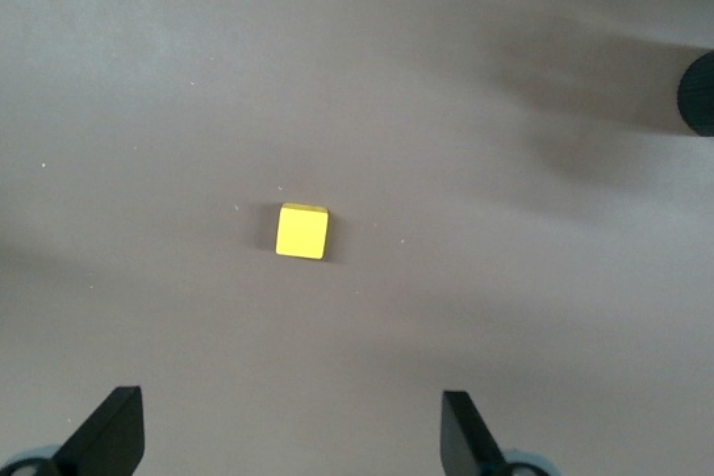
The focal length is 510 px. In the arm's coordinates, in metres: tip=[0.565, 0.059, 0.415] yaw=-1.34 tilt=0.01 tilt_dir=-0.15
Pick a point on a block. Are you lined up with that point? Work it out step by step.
Block: pixel (303, 233)
Where the gripper would land: (316, 236)
Offset right in the picture ≈ -0.014 m
Offset up in the picture ≈ 0.003 m
Picture right, in the arm's axes = (cos(yaw), sin(yaw)) = (cos(-1.34), sin(-1.34)) = (0.229, -0.973)
Picture up, in the arm's axes = (-sin(yaw), cos(yaw)) = (0.973, 0.229)
Move = offset right × picture right + offset up × picture up = -0.014 × (0.229, -0.973) + 0.003 × (0.973, 0.229) = (0.000, 0.014) m
New position = tip + move = (0.565, 0.059) + (0.000, 0.014) = (0.565, 0.073) m
Distance to move = √(0.000² + 0.014²) = 0.014 m
Lined up (within 0.02 m)? 0.014 < 0.02, so yes
